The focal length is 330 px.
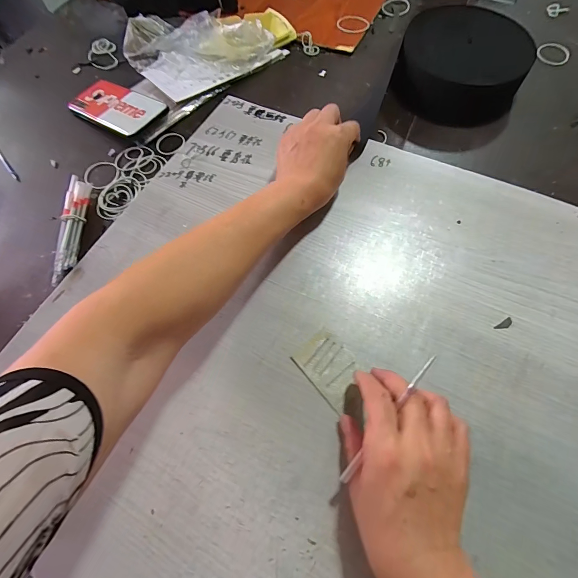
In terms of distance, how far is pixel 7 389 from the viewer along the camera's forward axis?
0.173 meters

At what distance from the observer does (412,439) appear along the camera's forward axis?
0.778 ft

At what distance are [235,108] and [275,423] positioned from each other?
1.409ft

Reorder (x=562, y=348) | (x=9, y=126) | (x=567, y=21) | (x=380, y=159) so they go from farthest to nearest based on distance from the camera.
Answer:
1. (x=567, y=21)
2. (x=9, y=126)
3. (x=380, y=159)
4. (x=562, y=348)

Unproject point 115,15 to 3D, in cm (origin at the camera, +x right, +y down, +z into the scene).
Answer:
(-31.8, -49.9, 60.2)

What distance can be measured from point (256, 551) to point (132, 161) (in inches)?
18.37

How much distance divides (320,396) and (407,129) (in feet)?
1.249

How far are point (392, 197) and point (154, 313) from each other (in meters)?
0.307

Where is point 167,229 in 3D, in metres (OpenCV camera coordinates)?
(-0.145, -0.071, 0.395)

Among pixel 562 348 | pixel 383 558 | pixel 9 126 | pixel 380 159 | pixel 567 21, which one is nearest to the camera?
pixel 383 558

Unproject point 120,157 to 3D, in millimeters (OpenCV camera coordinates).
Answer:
(-230, -179, 451)

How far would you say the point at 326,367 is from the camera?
0.323 meters

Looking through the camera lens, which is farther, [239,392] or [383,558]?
[239,392]

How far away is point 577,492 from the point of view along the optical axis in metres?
0.272

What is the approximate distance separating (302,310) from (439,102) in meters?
0.348

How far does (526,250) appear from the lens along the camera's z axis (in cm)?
37.0

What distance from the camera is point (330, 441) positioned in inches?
11.63

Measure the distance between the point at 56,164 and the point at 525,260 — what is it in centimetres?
60.2

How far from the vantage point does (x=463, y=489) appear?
238 millimetres

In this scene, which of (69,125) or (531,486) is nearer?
(531,486)

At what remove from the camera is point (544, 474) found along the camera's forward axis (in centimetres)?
27.9

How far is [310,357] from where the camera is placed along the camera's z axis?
32.8 centimetres

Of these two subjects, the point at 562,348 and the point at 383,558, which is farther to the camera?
the point at 562,348
